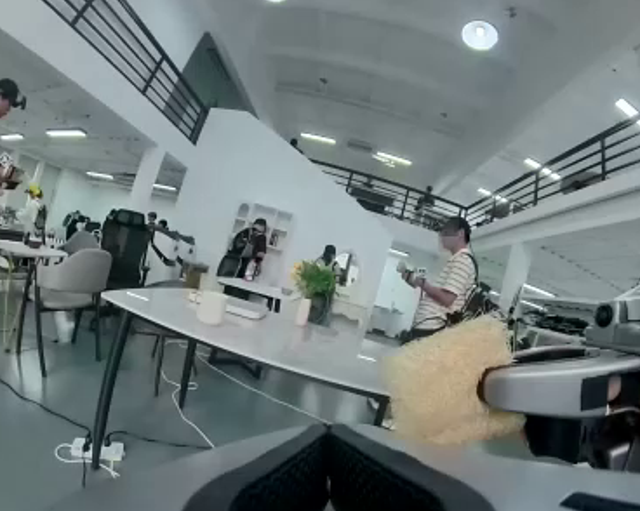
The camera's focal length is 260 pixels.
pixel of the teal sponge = teal sponge not visible
